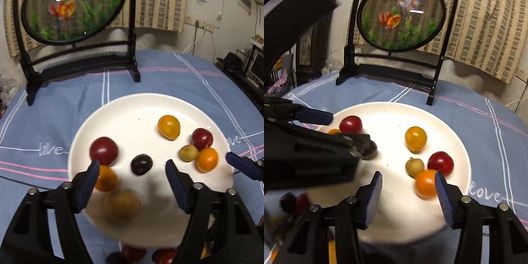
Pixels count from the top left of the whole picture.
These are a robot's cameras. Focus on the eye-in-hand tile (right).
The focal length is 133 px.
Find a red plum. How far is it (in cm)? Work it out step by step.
Location: (440, 162)
Endpoints: (429, 157), (453, 168)
Size in pixels = sqrt((453 - 429)^2 + (168 - 157)^2) = 26 px
Real size ≈ 3.6 cm
Depth = focal length * real size / size in pixels = 133 * 3.6 / 26 = 18.4 cm
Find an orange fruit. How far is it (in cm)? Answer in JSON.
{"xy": [424, 183], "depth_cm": 15.1}
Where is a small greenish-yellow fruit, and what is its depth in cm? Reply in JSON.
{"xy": [414, 166], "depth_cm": 17.6}
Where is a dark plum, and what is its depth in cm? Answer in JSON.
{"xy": [370, 150], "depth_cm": 18.2}
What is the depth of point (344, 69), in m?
0.406
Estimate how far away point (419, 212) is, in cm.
15.1
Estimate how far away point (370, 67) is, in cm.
42.1
